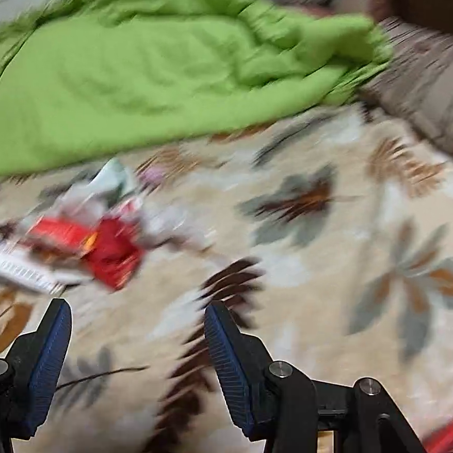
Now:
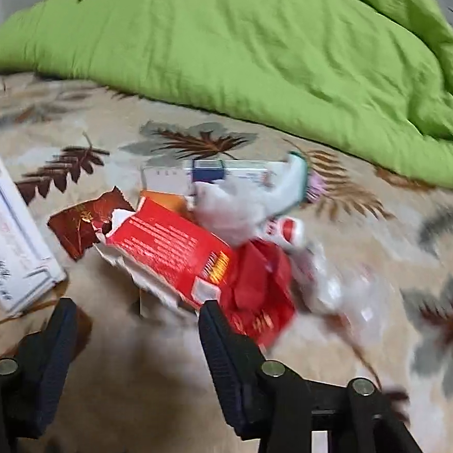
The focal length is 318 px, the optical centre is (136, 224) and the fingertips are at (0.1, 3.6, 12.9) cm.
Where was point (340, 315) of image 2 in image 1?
[171, 238]
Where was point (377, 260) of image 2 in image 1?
[206, 196]
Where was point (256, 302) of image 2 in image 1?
[112, 251]
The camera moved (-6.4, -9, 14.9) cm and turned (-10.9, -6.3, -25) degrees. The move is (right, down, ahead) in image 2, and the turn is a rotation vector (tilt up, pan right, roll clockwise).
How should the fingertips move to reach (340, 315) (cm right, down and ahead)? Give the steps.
Match in image 1: (171, 238)
Lens distortion: too large to triangulate
Depth ≈ 18.2 cm
Right of the camera ≈ 14.2 cm
Down from the camera ≈ 6.3 cm
From the fingertips = (right, down, depth) - fingertips = (14.2, 6.3, 18.2) - (0.1, 3.6, 12.9) = (14.1, 2.7, 5.3) cm
Between the fingers? no
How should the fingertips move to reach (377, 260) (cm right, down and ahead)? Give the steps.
Match in image 1: (206, 196)
Lens distortion: too large to triangulate
Depth ≈ 22.9 cm
Right of the camera ≈ 22.2 cm
Down from the camera ≈ 3.2 cm
From the fingertips = (right, down, depth) - fingertips = (22.2, 3.2, 22.9) - (0.1, 3.6, 12.9) = (22.1, -0.4, 10.0) cm
Between the fingers? no
